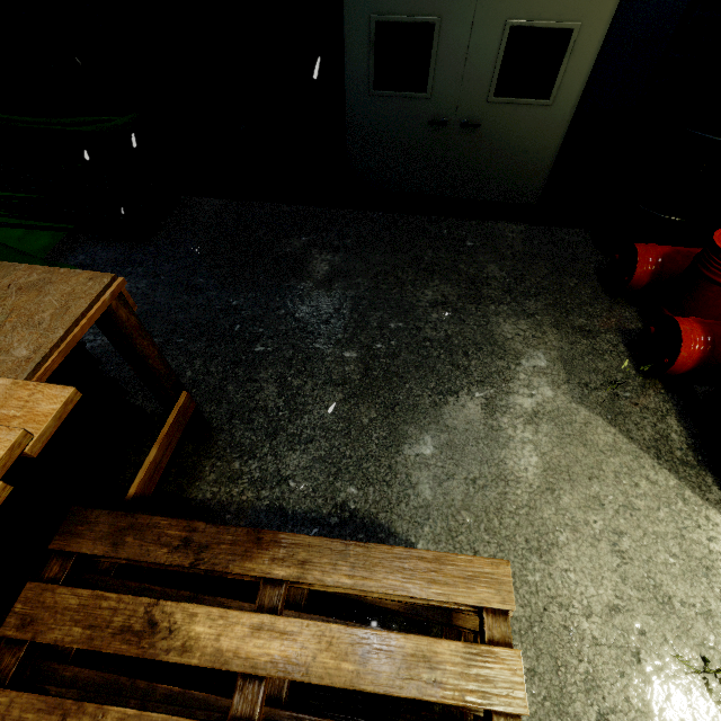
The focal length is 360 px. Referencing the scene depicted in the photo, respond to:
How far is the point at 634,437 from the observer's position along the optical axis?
3291mm

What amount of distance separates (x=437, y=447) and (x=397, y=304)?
187 cm

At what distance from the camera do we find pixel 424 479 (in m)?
3.04

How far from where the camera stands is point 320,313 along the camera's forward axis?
4.25 meters

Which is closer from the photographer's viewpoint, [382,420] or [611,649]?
[611,649]

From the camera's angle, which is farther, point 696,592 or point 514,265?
point 514,265

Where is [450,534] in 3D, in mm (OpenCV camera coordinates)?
(689, 1339, 2773)

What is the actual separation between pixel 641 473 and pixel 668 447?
43 cm

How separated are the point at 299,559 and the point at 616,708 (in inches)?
91.0

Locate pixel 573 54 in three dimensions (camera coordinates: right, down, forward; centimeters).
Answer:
(251, -360, 424)

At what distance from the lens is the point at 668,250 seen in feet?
13.4

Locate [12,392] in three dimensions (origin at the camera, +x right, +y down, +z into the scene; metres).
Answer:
(-1.38, 0.13, 1.43)

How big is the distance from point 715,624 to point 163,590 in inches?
136

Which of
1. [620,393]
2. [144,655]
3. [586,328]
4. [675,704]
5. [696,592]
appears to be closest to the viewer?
[144,655]

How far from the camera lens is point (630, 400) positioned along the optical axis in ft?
11.6

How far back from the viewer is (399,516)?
2852 millimetres

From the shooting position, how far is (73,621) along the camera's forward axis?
137 centimetres

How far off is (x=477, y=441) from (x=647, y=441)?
155cm

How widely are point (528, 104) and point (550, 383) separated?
12.1ft

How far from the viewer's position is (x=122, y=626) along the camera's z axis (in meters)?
1.36

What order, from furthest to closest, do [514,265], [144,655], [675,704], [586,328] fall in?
[514,265], [586,328], [675,704], [144,655]

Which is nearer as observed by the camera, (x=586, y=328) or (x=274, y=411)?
(x=274, y=411)

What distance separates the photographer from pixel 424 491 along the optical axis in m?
2.97
